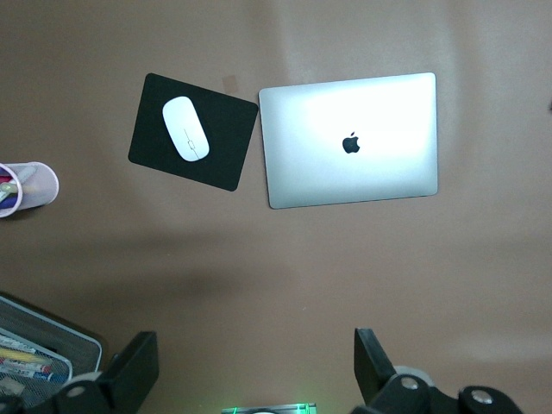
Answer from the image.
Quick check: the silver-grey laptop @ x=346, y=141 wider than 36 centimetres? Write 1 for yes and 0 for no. 0
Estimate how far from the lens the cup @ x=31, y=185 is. 57.1 centimetres
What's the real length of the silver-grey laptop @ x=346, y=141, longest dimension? 30.1 centimetres
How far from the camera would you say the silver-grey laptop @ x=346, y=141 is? 58.8 centimetres
